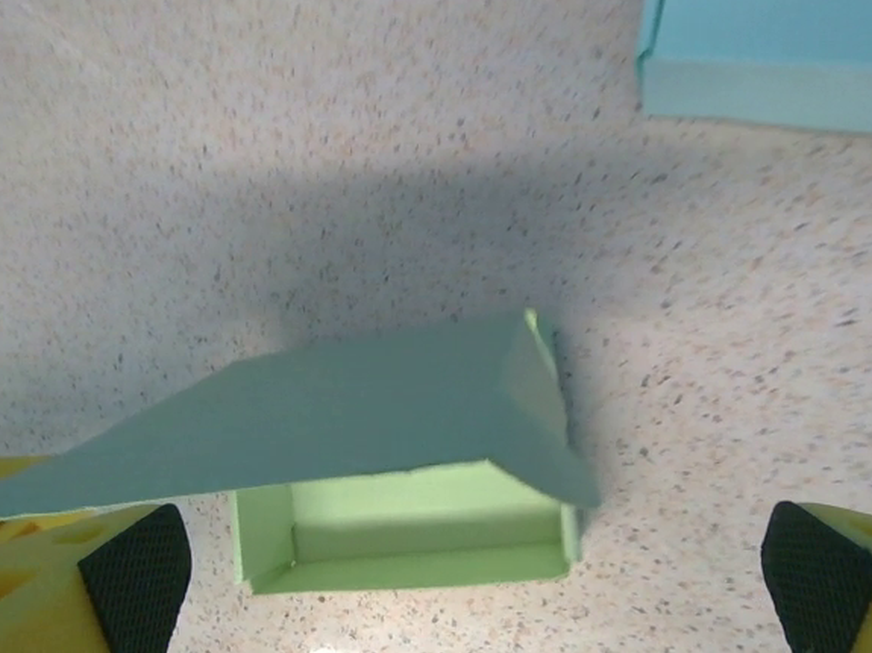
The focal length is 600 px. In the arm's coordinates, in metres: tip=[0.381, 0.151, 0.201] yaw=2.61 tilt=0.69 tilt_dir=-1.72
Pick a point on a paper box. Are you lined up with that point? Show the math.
Paper box: pixel (806, 35)
Where the gripper would land if lowered vertically: (597, 457)
Error right in the image ≈ 0.092 m
Error up in the image ≈ 0.165 m
Image right, in the arm's axes = (cos(yaw), sin(yaw)) = (cos(2.61), sin(2.61)) = (-0.862, 0.507)
Image up, in the arm's axes = (-sin(yaw), cos(yaw)) = (-0.507, -0.862)
Move = error right × image right + error up × image up = 0.092 × (-0.862, 0.507) + 0.165 × (-0.507, -0.862) = (-0.163, -0.096) m
Target = tip + move = (0.381, 0.151) + (-0.163, -0.096) = (0.218, 0.055) m
Length of the move = √((-0.163)² + (-0.096)²) = 0.189 m
Lined up (within 0.02 m)? 0.189 ≥ 0.02, so no
